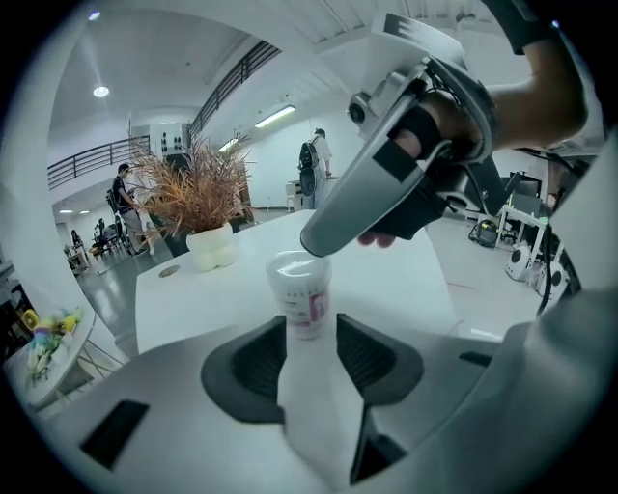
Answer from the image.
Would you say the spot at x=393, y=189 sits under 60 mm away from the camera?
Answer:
nope
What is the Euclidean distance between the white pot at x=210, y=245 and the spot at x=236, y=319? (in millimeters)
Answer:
about 162 mm
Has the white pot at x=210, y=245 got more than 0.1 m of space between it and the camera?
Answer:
yep
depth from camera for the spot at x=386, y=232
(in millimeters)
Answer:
about 121 mm
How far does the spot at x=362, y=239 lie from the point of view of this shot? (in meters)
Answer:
about 0.12 m
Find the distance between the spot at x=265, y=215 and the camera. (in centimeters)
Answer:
about 349 cm
